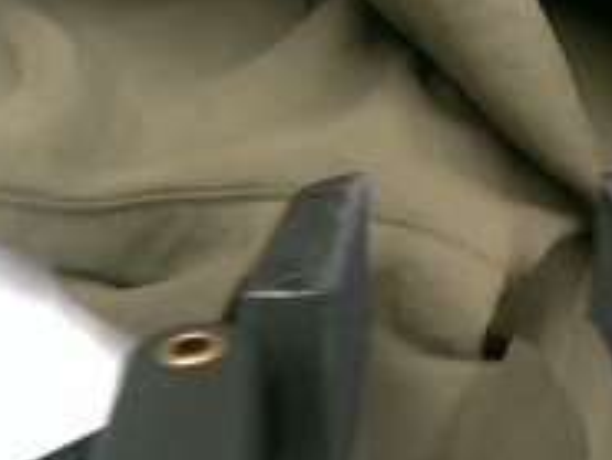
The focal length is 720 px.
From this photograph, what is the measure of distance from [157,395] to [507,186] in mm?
97

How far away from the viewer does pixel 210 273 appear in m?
0.126

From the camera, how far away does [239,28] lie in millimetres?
171

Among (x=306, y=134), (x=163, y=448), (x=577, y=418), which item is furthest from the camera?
(x=306, y=134)

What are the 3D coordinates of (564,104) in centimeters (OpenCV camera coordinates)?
(5.3, -2.6, 14.4)

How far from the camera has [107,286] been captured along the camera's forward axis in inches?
5.16

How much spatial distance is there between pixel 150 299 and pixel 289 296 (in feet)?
0.181

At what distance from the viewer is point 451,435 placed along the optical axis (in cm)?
11.8

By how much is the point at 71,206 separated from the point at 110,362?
27 millimetres

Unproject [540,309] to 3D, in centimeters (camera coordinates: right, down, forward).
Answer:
(4.5, 1.5, 13.3)

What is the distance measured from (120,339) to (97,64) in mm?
62

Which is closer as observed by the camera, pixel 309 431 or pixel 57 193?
pixel 309 431

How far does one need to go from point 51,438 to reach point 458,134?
0.316 ft

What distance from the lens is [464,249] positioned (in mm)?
126

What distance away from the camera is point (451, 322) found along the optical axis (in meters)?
0.122

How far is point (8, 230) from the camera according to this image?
0.433 feet

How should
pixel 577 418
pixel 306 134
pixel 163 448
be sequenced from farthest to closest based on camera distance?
1. pixel 306 134
2. pixel 577 418
3. pixel 163 448

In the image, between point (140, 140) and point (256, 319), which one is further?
point (140, 140)

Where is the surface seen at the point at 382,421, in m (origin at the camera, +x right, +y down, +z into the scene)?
(0.013, 0.033, 0.121)

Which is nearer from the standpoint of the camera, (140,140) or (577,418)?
(577,418)

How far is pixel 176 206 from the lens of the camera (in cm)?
12.9

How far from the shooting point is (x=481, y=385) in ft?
0.397

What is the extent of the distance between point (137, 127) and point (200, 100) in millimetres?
13
